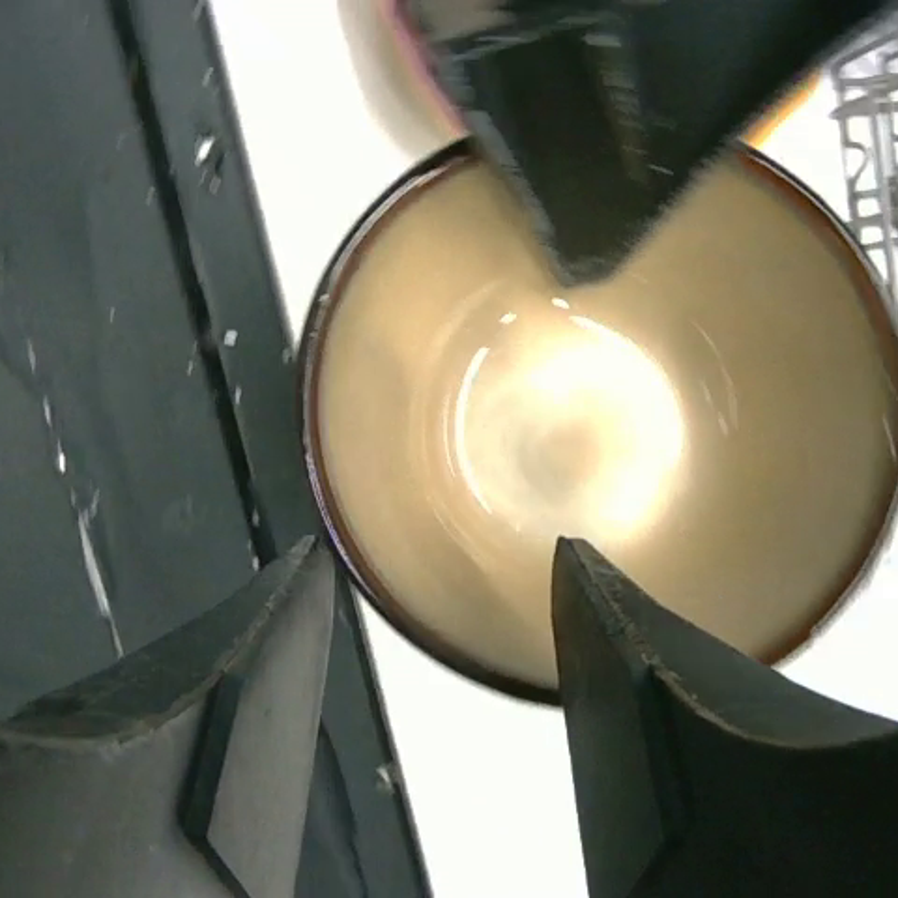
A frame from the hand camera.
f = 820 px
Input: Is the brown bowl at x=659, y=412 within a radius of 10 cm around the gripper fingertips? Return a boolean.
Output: True
